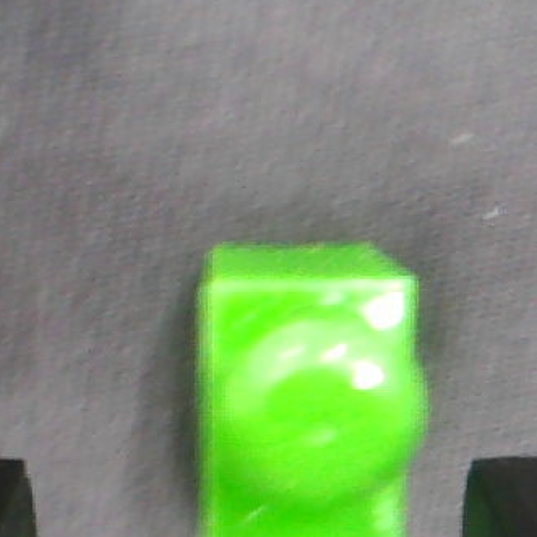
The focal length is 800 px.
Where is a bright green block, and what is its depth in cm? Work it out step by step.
Position in the image: (313, 391)
Edge pixels: (201, 477), (404, 474)
Span in the image = √((404 − 201)² + (477 − 474)²) = 203 px
Physical span ≈ 3.2 cm
Distance from the camera = focal length × physical span / span in the image = 800 × 3.2 / 203 = 12.6 cm
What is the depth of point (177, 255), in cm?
15.8
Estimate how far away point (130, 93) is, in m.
0.151
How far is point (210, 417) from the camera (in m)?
0.126
